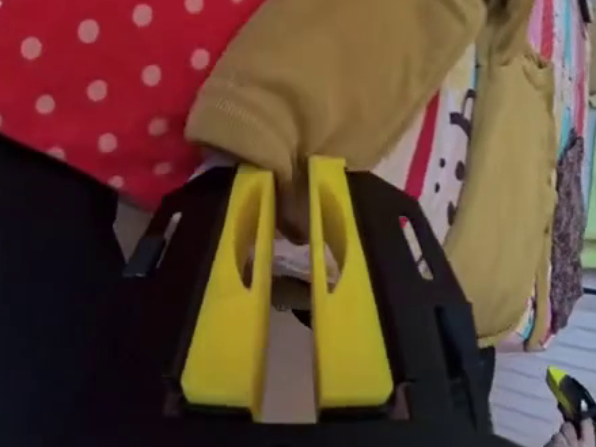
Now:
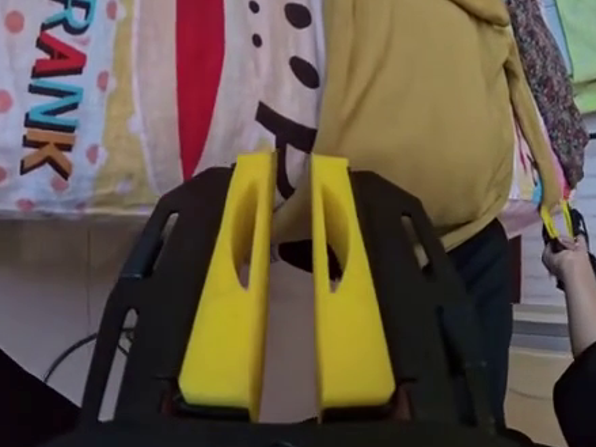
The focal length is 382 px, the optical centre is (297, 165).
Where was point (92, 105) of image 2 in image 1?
hidden
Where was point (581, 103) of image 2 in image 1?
[585, 259]
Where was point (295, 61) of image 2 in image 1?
[447, 205]
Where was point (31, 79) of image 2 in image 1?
hidden
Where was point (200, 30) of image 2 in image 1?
[417, 175]
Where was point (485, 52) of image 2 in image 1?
[535, 208]
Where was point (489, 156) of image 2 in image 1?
[514, 294]
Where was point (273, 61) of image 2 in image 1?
[439, 204]
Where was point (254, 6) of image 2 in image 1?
[442, 162]
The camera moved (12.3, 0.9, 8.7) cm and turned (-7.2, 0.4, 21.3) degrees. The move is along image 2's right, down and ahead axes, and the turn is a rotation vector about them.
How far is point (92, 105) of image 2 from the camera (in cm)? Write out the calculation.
Same point in image 1: hidden, so can't triangulate
Estimated depth ≈ 14.4 cm
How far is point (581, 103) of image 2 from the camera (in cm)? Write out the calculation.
Same point in image 1: (585, 259)
Lens distortion: too large to triangulate
Estimated depth ≈ 177.4 cm
